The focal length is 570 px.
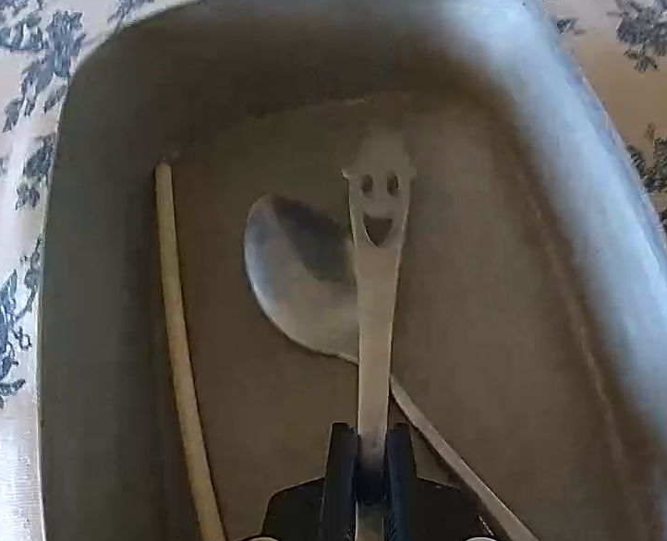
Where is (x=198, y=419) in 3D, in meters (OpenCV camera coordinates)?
(-0.035, 0.038, 0.140)

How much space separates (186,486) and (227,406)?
24 mm

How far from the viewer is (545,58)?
0.128 m

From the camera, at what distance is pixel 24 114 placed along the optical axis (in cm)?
21.3

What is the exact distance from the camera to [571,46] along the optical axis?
0.620ft

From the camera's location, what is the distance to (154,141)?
16.8 centimetres

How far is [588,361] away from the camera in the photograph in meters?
0.137

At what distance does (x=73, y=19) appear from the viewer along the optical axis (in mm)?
239

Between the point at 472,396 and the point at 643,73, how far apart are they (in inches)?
5.50

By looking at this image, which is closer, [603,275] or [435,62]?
[603,275]

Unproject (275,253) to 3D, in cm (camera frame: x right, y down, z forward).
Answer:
(-1.5, -0.4, 14.5)

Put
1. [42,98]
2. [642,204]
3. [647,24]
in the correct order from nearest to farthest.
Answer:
1. [642,204]
2. [647,24]
3. [42,98]

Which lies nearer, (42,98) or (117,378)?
(117,378)

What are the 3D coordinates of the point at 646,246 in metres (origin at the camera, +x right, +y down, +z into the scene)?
(0.059, -0.005, 0.097)

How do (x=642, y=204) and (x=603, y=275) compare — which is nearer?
(x=642, y=204)

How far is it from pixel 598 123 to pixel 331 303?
77 mm

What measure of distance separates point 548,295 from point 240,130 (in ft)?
0.356

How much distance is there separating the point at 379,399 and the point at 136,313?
6.8 cm

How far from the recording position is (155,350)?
0.481ft

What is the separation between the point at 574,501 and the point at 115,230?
5.37 inches

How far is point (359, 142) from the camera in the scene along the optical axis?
17.4 centimetres

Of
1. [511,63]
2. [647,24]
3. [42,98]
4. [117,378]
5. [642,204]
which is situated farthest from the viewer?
[42,98]

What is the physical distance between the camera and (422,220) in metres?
0.160
